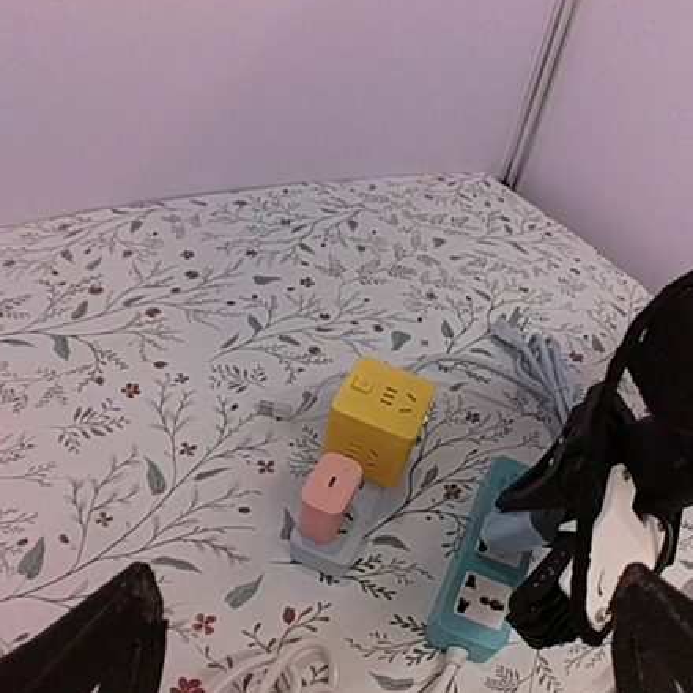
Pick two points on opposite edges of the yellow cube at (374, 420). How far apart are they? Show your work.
True span ≈ 5.7 cm
Edge pixels: (333, 404), (416, 438)
Span in pixels = √((416 − 333)² + (438 − 404)²) = 90 px
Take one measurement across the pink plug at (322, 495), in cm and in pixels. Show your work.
True span ≈ 2.8 cm
Edge pixels: (305, 488), (348, 507)
Span in pixels = √((348 − 305)² + (507 − 488)²) = 47 px
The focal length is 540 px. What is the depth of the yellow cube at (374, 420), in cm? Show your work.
Distance = focal length × true span ÷ span in pixels = 540 × 5.7 ÷ 90 = 34.2 cm
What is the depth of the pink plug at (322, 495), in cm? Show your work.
Distance = focal length × true span ÷ span in pixels = 540 × 2.8 ÷ 47 = 32.2 cm
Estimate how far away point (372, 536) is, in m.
0.37
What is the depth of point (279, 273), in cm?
59.0
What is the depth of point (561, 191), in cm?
93.5
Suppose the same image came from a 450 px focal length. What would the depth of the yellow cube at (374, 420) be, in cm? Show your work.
Distance = focal length × true span ÷ span in pixels = 450 × 5.7 ÷ 90 = 28.5 cm
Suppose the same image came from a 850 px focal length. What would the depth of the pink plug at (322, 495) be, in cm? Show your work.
Distance = focal length × true span ÷ span in pixels = 850 × 2.8 ÷ 47 = 50.6 cm
